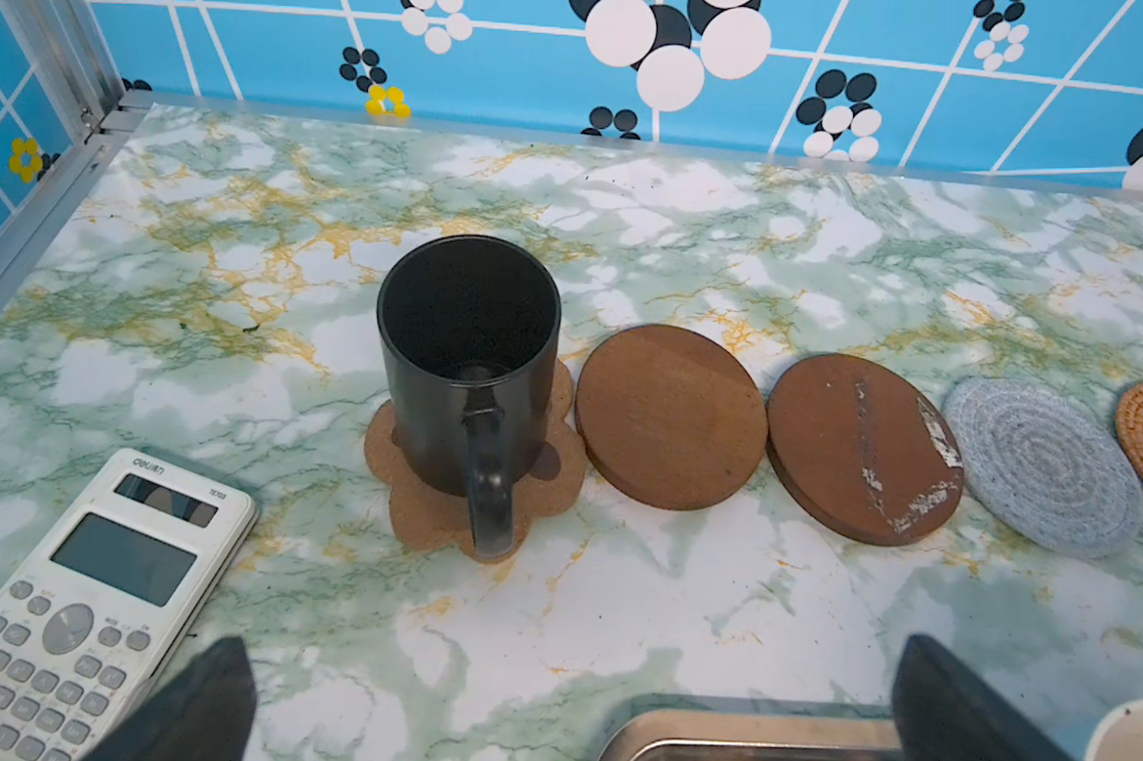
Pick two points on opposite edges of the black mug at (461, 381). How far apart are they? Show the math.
Real size ≈ 11.8 cm
Opposite edges: (451, 492), (475, 235)
Apparent size = √((475 − 451)² + (492 − 235)²) = 258 px
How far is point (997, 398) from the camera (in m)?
0.41
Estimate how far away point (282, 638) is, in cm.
29.3
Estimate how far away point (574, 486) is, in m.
0.34
